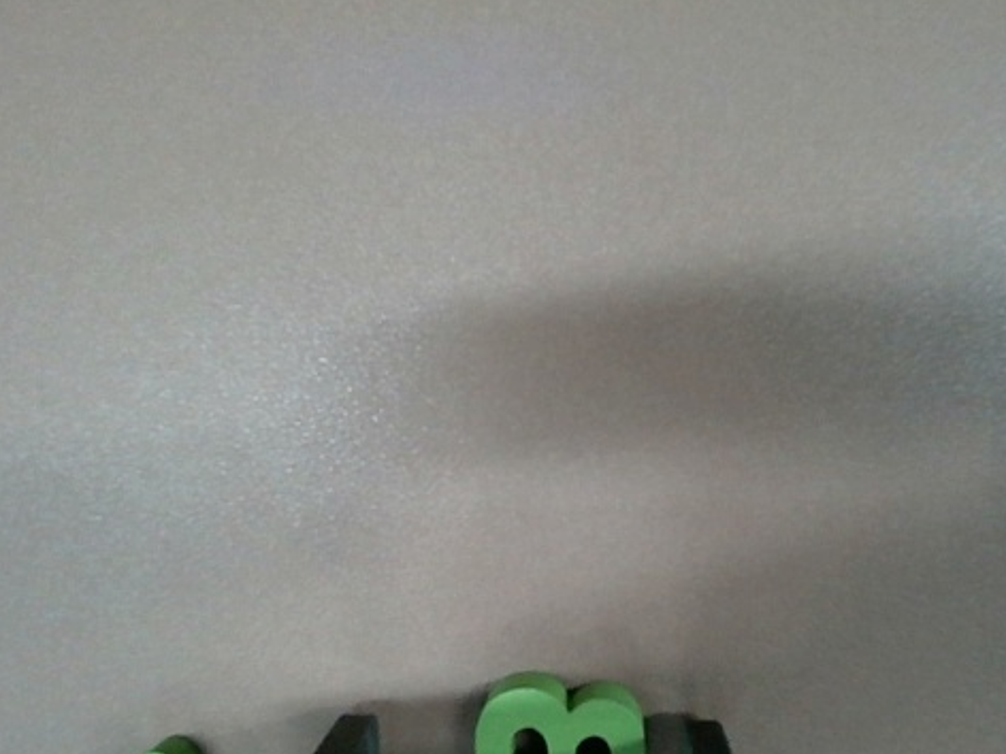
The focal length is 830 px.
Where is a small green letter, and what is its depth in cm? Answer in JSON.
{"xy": [557, 752], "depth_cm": 15.1}
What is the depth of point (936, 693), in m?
0.156
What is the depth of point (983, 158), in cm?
14.5
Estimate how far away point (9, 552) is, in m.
0.156
